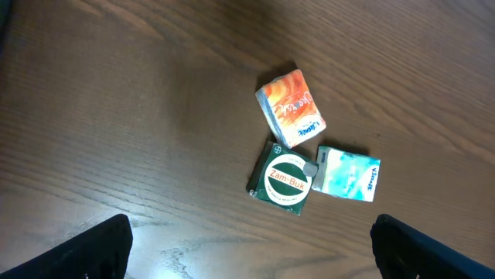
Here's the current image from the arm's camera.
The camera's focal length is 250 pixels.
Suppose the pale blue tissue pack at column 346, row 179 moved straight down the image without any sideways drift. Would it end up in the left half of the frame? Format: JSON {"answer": "no"}
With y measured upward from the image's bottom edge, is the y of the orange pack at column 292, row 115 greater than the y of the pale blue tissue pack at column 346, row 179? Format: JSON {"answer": "yes"}
